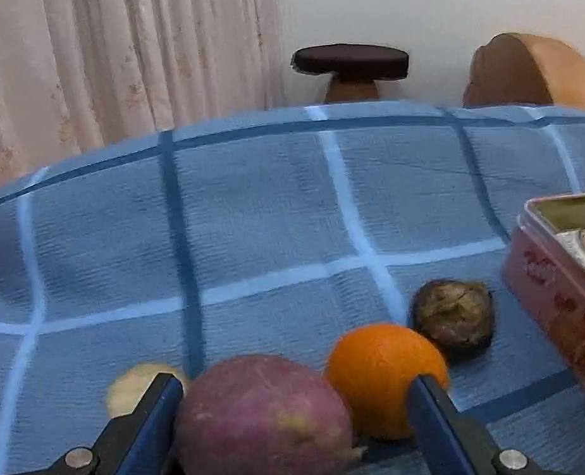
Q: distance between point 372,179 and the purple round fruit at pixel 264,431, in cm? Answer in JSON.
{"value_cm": 19.3}
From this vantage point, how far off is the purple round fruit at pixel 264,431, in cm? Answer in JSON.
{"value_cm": 8.3}
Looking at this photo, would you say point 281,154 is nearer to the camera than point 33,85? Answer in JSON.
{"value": true}
